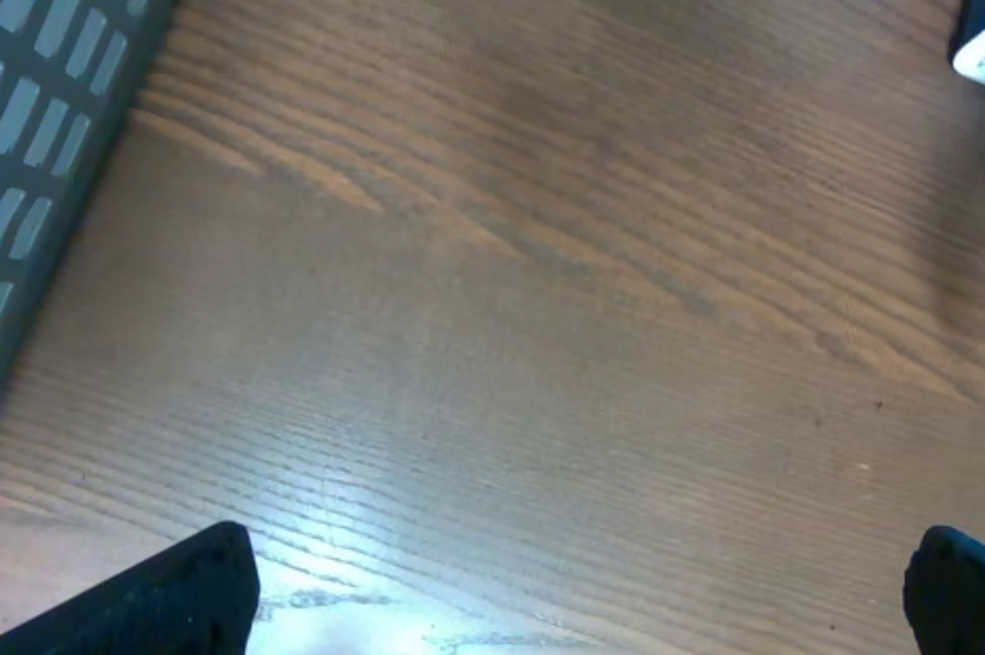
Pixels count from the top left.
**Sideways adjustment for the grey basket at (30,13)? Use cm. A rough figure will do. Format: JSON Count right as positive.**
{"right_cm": -17}

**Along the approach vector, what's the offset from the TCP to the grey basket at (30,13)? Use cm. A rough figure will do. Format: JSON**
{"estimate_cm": 17}

